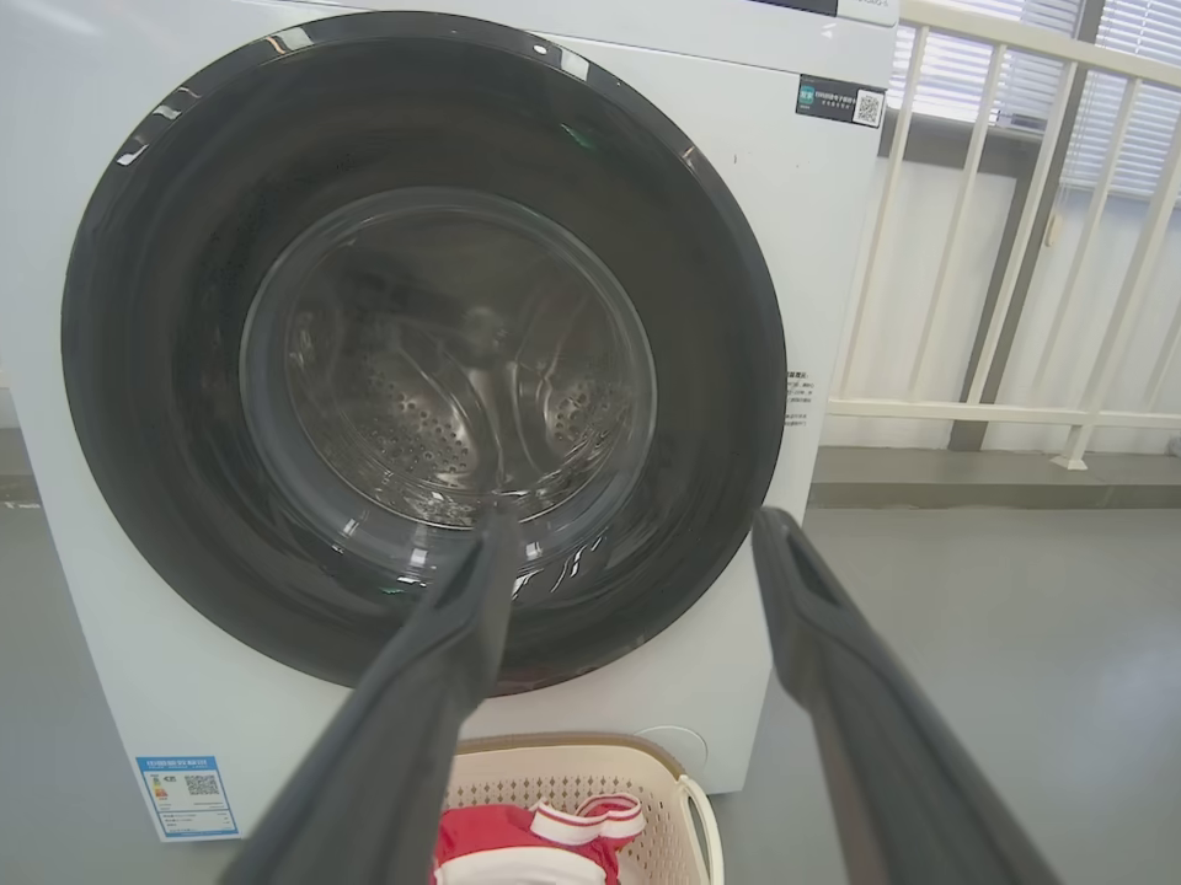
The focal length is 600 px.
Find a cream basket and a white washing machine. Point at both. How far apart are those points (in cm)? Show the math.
Cream basket: at (522, 770), depth ≈ 58.6 cm
White washing machine: at (413, 250), depth ≈ 42.5 cm
Offset across the image ≈ 45.3 cm
Depth offset = 58.6 - 42.5 = 16.1 cm
Distance = √(offset across the image² + depth offset²) = √(45.3² + 16.1²) = 48.1 cm
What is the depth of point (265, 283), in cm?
40.6
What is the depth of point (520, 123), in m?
0.361
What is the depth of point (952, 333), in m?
1.680
